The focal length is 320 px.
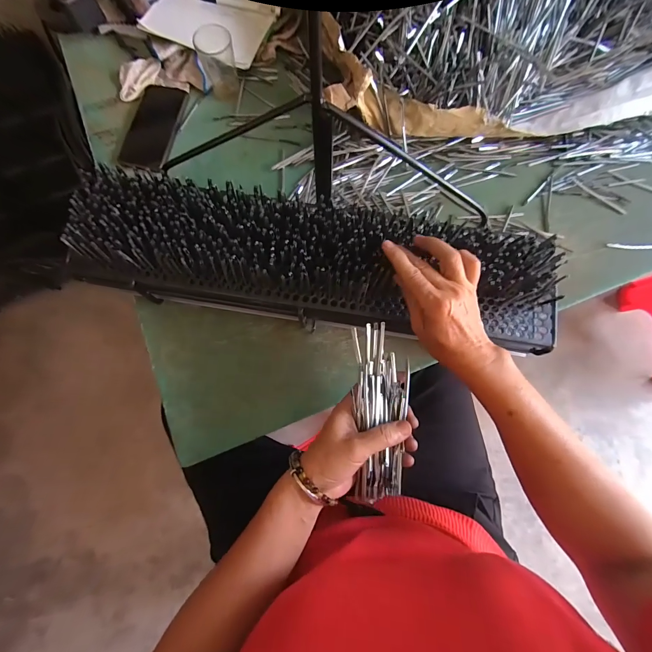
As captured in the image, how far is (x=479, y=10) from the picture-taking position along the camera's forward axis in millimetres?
442

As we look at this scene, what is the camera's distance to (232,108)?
555 mm

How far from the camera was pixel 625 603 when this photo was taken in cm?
25.1

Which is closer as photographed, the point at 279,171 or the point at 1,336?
the point at 279,171

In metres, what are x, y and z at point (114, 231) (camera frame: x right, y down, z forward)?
(-0.247, -0.110, 0.372)

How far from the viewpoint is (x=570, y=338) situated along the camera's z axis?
108.9 cm

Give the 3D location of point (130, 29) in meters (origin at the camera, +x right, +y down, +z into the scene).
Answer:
(-0.363, -0.550, 0.591)

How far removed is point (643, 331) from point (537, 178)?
92.6cm

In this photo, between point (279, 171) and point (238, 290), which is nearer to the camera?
point (238, 290)

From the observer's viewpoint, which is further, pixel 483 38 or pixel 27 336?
pixel 27 336

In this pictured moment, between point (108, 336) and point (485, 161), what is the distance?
3.957ft

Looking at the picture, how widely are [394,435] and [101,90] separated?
2.435 feet

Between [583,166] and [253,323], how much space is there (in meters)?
0.60

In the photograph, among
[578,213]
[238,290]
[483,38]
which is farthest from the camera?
[578,213]

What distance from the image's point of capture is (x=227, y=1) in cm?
59.2

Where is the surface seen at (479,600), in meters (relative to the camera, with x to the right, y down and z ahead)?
(0.106, 0.190, 0.220)

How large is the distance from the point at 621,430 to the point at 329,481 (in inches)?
47.67

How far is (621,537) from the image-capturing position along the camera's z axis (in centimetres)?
25.8

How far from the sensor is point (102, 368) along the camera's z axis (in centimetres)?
108.5

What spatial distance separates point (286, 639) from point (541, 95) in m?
0.78

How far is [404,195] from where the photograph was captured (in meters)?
0.51

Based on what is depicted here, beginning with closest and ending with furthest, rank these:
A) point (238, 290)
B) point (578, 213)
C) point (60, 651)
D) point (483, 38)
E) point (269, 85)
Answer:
point (238, 290), point (483, 38), point (578, 213), point (269, 85), point (60, 651)

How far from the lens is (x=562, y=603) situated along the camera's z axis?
22.7 centimetres
